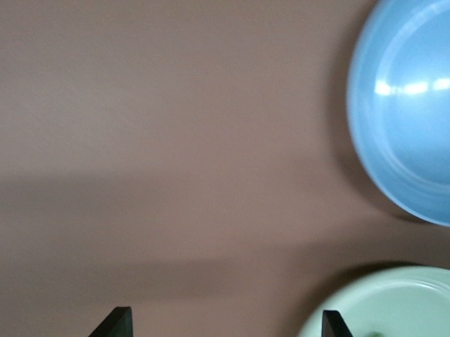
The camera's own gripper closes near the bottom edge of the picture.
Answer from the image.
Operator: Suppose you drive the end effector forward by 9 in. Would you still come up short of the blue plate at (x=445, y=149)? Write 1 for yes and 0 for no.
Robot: 0
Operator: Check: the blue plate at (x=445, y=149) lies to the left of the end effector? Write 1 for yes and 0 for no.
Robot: 0
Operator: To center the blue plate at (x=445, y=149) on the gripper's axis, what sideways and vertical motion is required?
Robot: right 6.5 in / up 3.8 in
